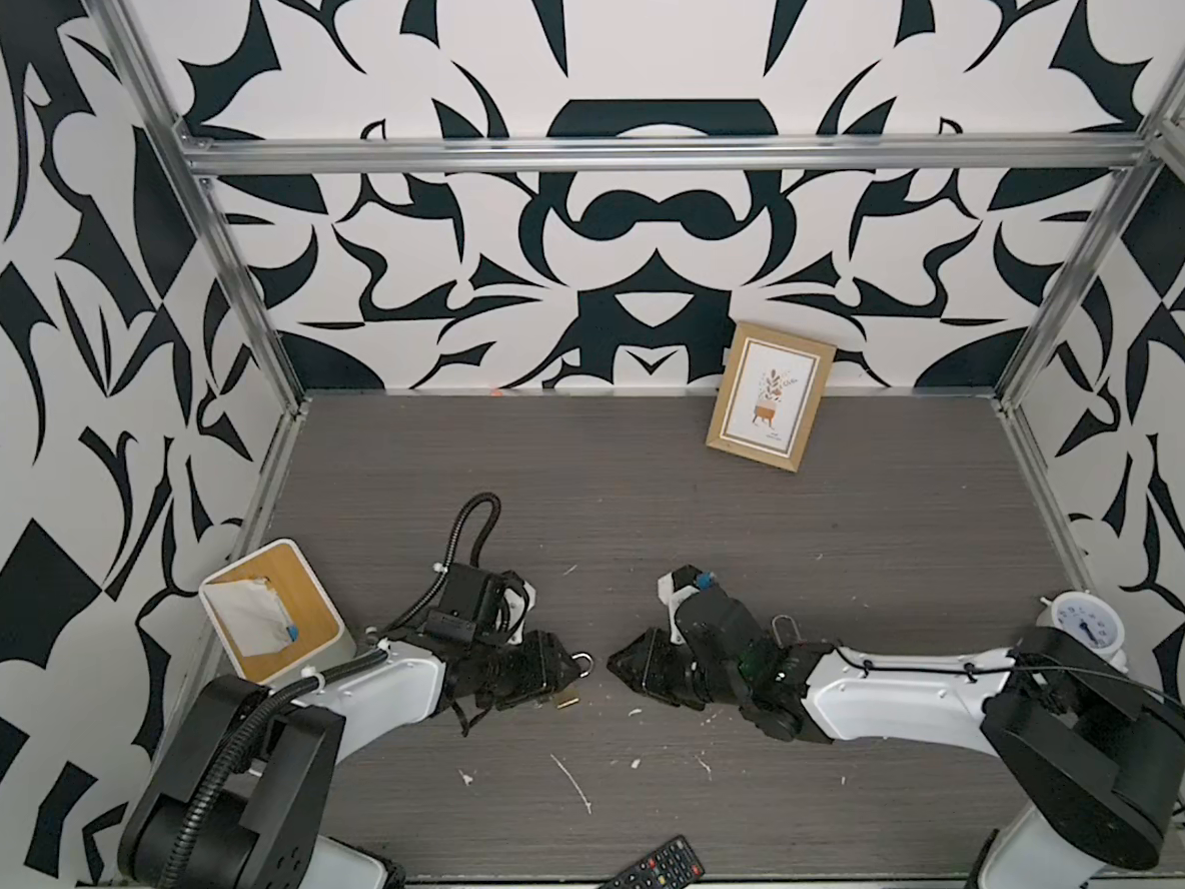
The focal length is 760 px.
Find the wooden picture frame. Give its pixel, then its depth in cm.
(767, 385), 111.8 cm
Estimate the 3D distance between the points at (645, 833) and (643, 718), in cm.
12.6
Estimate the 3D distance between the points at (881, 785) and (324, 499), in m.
0.866
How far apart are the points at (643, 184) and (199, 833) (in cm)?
87.5
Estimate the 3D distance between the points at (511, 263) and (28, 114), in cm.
56.0
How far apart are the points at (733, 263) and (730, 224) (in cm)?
6.4
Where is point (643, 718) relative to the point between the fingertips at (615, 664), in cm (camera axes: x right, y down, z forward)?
3.3, 7.0, 2.4
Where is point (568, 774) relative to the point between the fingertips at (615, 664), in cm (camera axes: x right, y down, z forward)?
-5.2, 12.2, -1.3
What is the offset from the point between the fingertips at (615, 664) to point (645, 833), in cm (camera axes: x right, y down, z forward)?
3.3, 17.0, -5.4
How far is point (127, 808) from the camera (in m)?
0.867
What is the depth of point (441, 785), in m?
0.855
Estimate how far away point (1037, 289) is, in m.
1.154
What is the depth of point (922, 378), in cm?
128.0
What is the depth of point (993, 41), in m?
0.871
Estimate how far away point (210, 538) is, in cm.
104.4
